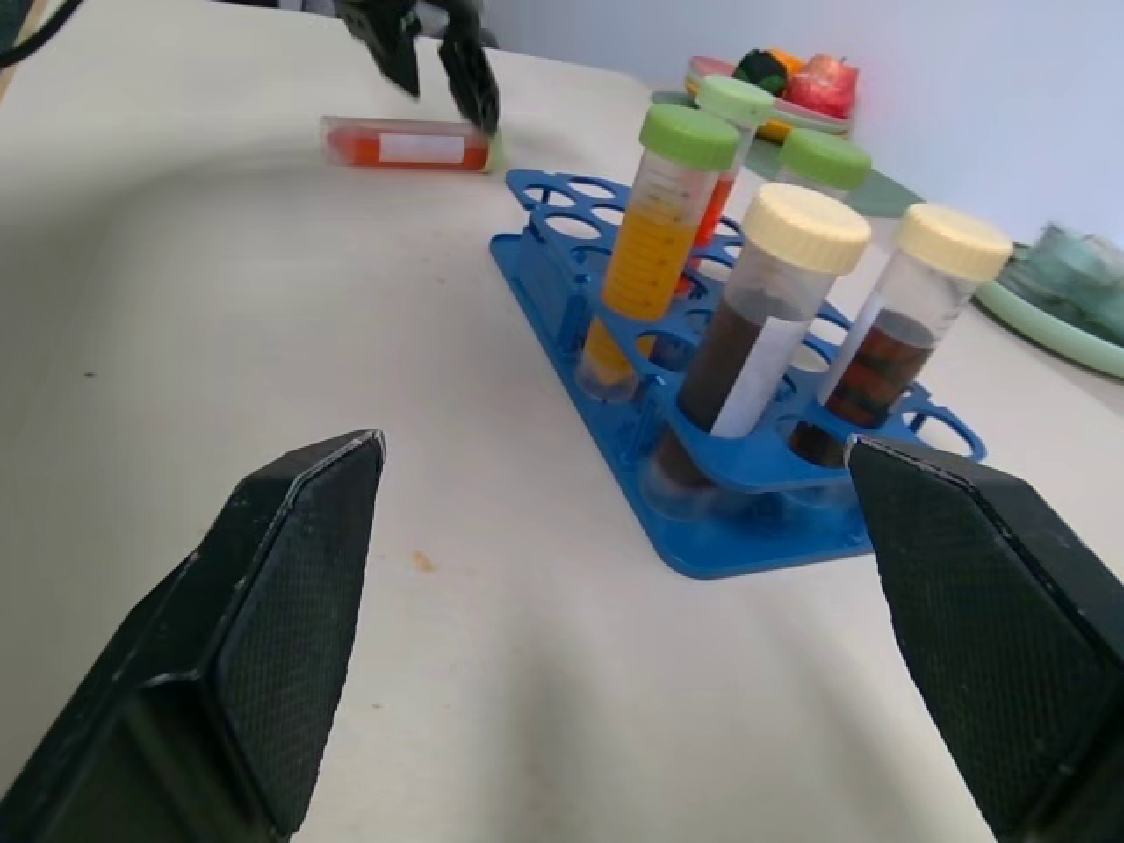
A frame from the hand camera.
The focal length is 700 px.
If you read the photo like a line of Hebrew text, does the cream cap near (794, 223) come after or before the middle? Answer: before
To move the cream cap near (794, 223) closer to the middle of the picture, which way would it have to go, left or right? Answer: left
